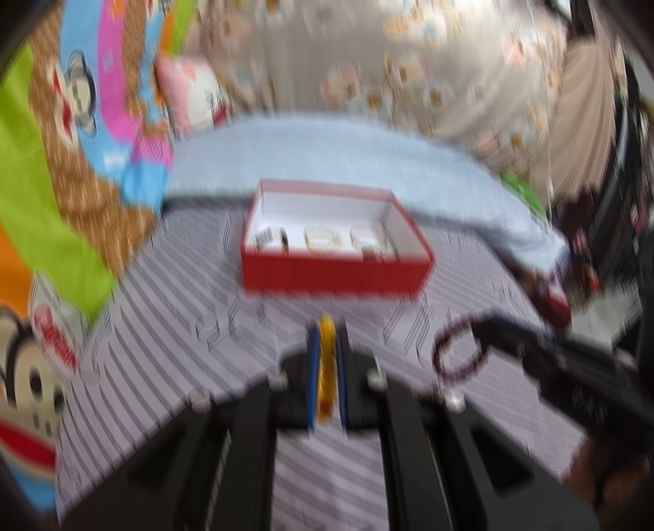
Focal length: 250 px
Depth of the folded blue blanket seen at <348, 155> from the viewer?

66.8 centimetres

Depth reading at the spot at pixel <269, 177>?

47.3 centimetres

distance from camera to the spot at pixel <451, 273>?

37.5 centimetres

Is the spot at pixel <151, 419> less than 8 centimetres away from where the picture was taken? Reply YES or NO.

NO

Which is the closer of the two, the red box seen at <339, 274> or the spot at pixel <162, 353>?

the spot at pixel <162, 353>

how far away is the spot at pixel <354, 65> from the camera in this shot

83.7 centimetres

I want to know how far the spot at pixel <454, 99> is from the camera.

91.9 centimetres

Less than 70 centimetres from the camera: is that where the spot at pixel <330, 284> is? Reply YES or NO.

YES

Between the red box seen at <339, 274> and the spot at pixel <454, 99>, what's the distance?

120.9 centimetres

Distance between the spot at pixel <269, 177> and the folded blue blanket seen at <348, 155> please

29.4 centimetres

